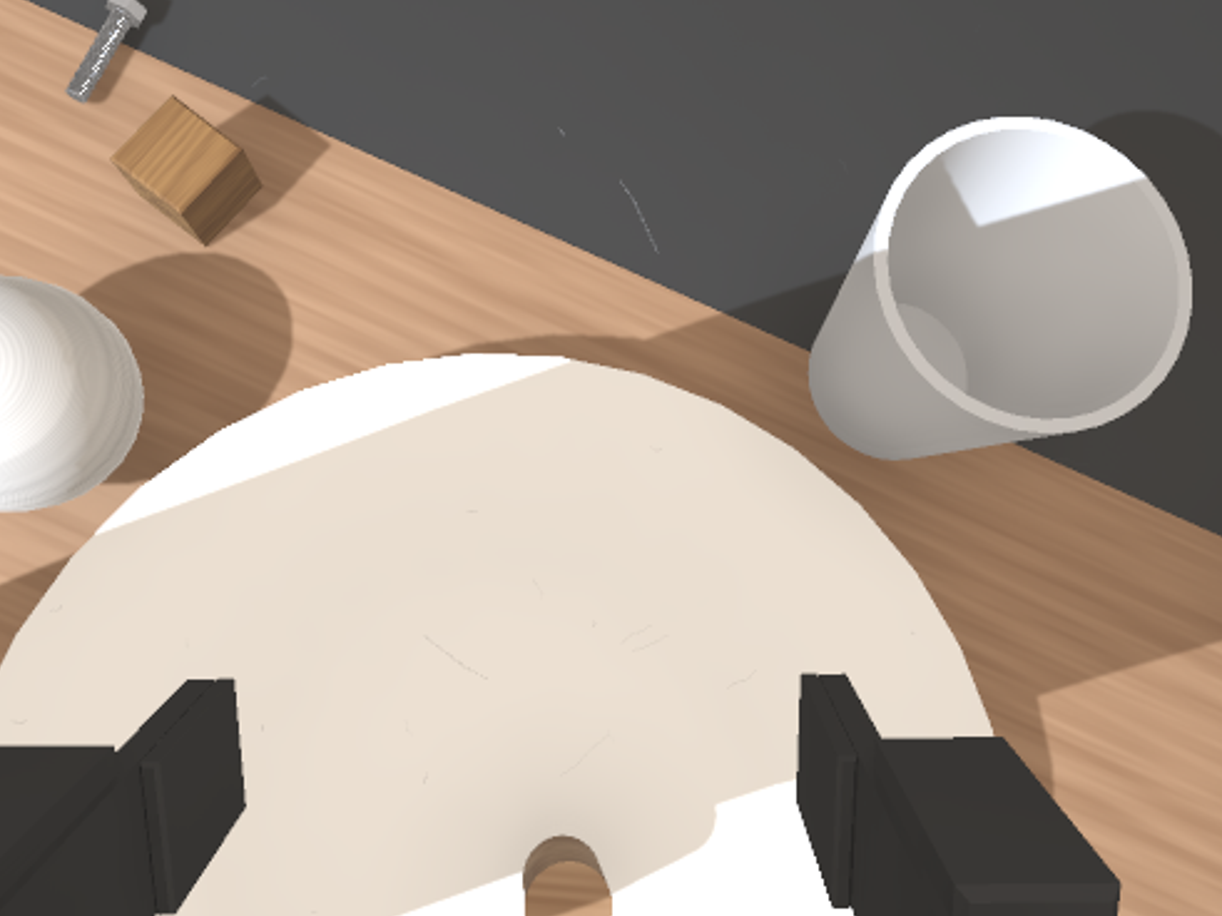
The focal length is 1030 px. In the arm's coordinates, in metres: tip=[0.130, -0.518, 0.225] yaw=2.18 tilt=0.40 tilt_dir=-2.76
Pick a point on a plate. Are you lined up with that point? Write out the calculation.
Plate: pixel (491, 663)
Where the gripper would land: (517, 697)
Error right in the picture ≈ -0.007 m
Error up in the picture ≈ 0.009 m
Picture right, in the arm's axes = (cos(yaw), sin(yaw)) = (cos(2.18), sin(2.18)) = (-0.572, 0.820)
Picture up, in the arm's axes = (-sin(yaw), cos(yaw)) = (-0.820, -0.572)
Move = error right · picture right + error up · picture up = -0.007 · (-0.572, 0.820) + 0.009 · (-0.820, -0.572) = (-0.003, -0.011) m
New position = tip + move = (0.130, -0.518) + (-0.003, -0.011) = (0.127, -0.529) m
Distance to move = √((-0.003)² + (-0.011)²) = 0.011 m
Lined up (within 0.02 m)? 0.011 < 0.02, so yes
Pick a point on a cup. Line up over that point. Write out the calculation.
Cup: pixel (1004, 297)
Where the gripper would land: (517, 697)
Error right in the picture ≈ 0.129 m
Error up in the picture ≈ 0.105 m
Picture right, in the arm's axes = (cos(yaw), sin(yaw)) = (cos(2.18), sin(2.18)) = (-0.572, 0.820)
Picture up, in the arm's axes = (-sin(yaw), cos(yaw)) = (-0.820, -0.572)
Move = error right · picture right + error up · picture up = 0.129 · (-0.572, 0.820) + 0.105 · (-0.820, -0.572) = (-0.160, 0.046) m
New position = tip + move = (0.130, -0.518) + (-0.160, 0.046) = (-0.030, -0.472) m
Distance to move = √((-0.160)² + 0.046²) = 0.166 m
Already lined up (within 0.02 m)? 0.166 ≥ 0.02, so no
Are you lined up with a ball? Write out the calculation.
Ball: pixel (6, 394)
Where the gripper would land: (517, 697)
Error right in the picture ≈ -0.112 m
Error up in the picture ≈ 0.068 m
Picture right, in the arm's axes = (cos(yaw), sin(yaw)) = (cos(2.18), sin(2.18)) = (-0.572, 0.820)
Picture up, in the arm's axes = (-sin(yaw), cos(yaw)) = (-0.820, -0.572)
Move = error right · picture right + error up · picture up = -0.112 · (-0.572, 0.820) + 0.068 · (-0.820, -0.572) = (0.008, -0.131) m
New position = tip + move = (0.130, -0.518) + (0.008, -0.131) = (0.138, -0.649) m
Distance to move = √(0.008² + (-0.131)²) = 0.131 m
Lined up (within 0.02 m)? 0.131 ≥ 0.02, so no
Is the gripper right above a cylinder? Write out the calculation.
Cylinder: pixel (566, 897)
Where the gripper would land: (517, 697)
Error right in the picture ≈ 0.010 m
Error up in the picture ≈ -0.043 m
Picture right, in the arm's axes = (cos(yaw), sin(yaw)) = (cos(2.18), sin(2.18)) = (-0.572, 0.820)
Picture up, in the arm's axes = (-sin(yaw), cos(yaw)) = (-0.820, -0.572)
Move = error right · picture right + error up · picture up = 0.010 · (-0.572, 0.820) + (-0.043) · (-0.820, -0.572) = (0.030, 0.033) m
New position = tip + move = (0.130, -0.518) + (0.030, 0.033) = (0.160, -0.485) m
Distance to move = √(0.030² + 0.033²) = 0.045 m
Lined up (within 0.02 m)? 0.045 ≥ 0.02, so no
